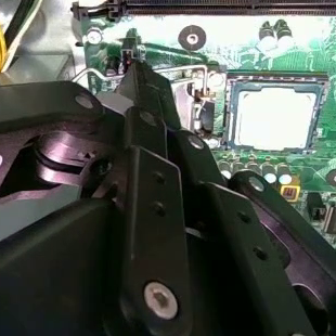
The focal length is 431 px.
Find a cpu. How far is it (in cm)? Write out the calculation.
Location: (273, 116)
Edges: (229, 115), (318, 117)
Size in pixels = sqrt((318 - 229)^2 + (117 - 115)^2) = 89 px
Physical size: about 3.9 cm
Distance = focal length * physical size / size in pixels = 431 * 3.9 / 89 = 18.9 cm
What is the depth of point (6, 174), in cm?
10.5
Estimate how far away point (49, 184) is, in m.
0.114
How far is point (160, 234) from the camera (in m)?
0.078
